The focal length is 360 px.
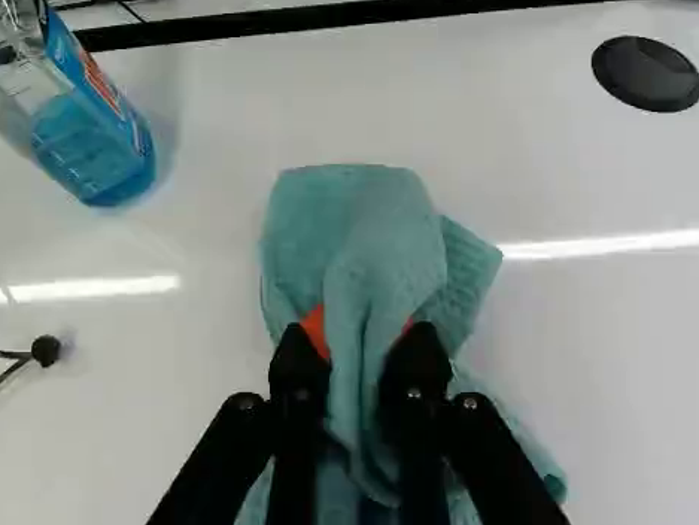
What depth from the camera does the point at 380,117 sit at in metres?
0.284

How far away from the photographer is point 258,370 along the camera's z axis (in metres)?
0.214

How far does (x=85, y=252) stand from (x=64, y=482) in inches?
5.50

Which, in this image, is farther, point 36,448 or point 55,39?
point 36,448

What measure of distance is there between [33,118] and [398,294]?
21.5cm

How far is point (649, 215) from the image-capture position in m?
0.244

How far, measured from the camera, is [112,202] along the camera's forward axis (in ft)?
0.834

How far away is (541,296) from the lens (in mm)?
225

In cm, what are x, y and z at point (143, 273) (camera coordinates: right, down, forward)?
(-13.8, 0.7, 24.1)

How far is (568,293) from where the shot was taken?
22.5 centimetres

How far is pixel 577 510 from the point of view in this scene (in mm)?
182

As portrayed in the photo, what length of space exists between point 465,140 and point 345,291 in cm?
20.1

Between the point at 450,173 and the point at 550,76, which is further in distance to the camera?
the point at 550,76

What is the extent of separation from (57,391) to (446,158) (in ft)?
0.974

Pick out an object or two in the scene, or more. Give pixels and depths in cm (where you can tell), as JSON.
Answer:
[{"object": "green towel", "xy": [379, 255]}, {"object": "white table", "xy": [669, 401], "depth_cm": 19.9}, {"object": "bottle", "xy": [96, 143], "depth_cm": 21.8}]

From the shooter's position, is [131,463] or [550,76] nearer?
[131,463]

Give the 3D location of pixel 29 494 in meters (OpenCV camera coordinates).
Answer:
(-0.174, 0.126, 0.194)

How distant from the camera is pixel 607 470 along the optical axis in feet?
0.616
